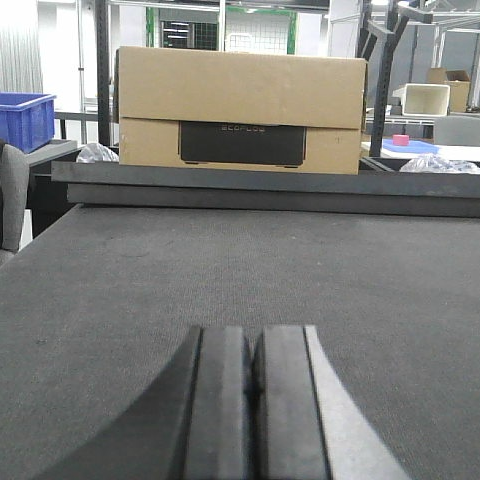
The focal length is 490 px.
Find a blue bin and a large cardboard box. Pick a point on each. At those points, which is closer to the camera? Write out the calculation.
Blue bin: at (6, 115), depth: about 147.6 cm
Large cardboard box: at (240, 111), depth: about 93.5 cm
Depths: 93.5 < 147.6
Closer to the camera: large cardboard box
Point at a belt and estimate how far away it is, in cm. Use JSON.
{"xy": [335, 269], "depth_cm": 64.2}
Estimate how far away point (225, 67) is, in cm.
91.9
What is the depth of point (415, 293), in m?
0.575
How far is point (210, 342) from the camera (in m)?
0.101
